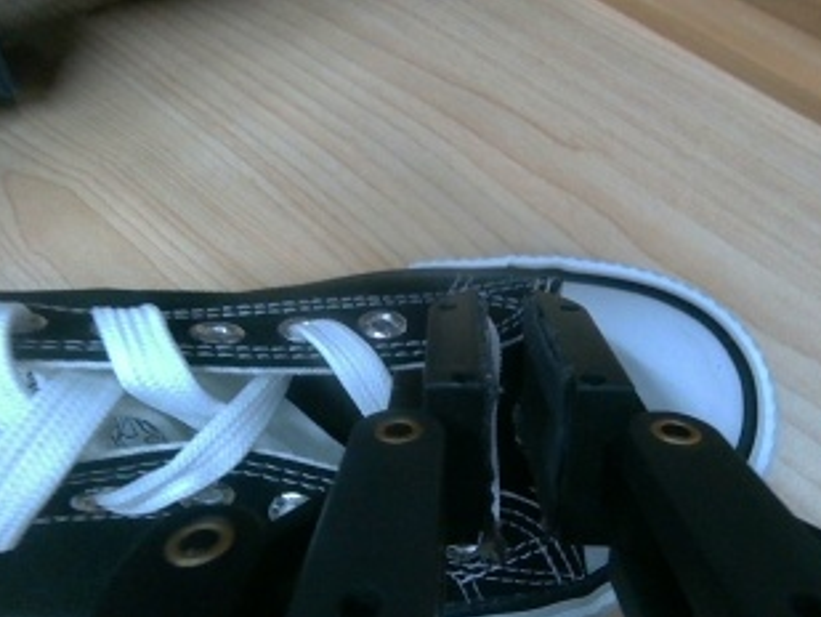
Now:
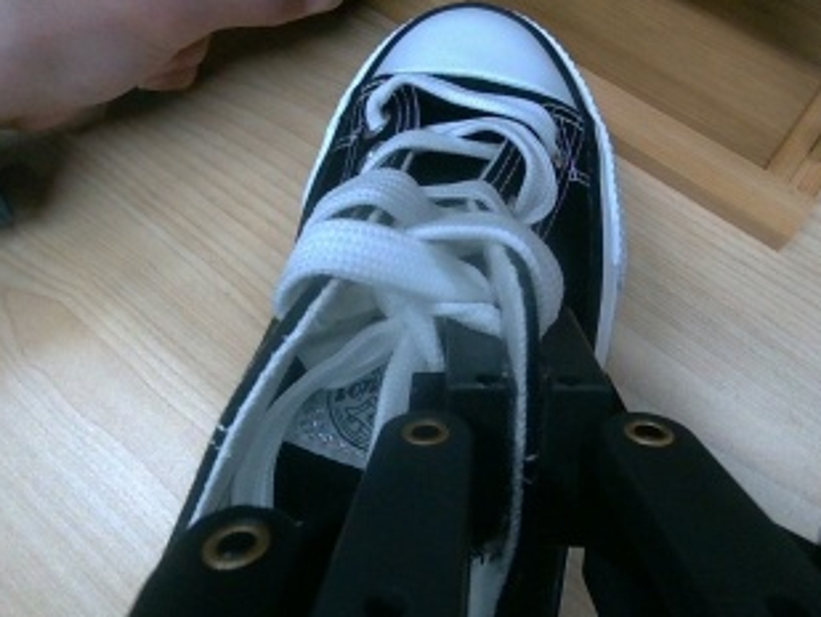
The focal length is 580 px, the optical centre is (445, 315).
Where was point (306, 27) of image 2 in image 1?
out of view
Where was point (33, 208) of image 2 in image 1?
[39, 90]
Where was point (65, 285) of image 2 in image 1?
[72, 170]
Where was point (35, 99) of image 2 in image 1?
out of view
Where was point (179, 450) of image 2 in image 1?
hidden
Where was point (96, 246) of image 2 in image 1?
[108, 130]
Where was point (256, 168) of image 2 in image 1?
[285, 53]
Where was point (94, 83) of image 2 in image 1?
out of view
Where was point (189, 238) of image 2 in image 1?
[211, 123]
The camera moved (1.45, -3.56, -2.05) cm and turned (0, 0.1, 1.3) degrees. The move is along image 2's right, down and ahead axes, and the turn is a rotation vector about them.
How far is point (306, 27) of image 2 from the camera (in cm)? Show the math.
In image 1: out of view, so can't triangulate
Depth by eye ≈ 25.3 cm
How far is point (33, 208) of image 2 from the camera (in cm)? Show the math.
In image 1: (39, 90)
Lens distortion: small
With the camera's turn undone = (39, 90) rotated by (0, -0.1, -1.3) degrees = (32, 99)
Shift in y = 99 − 208 = -109 px
Pixels from centre = 99 − 315 = -216 px
Depth = (focal length × move down − pixels from centre × move ahead) / shift = (580 × (-3.56) − (-216) × (-2.05)) / (-109) = (-2064.8 − 442.8) / (-109) = -2507.6 / (-109) = 23.0 cm
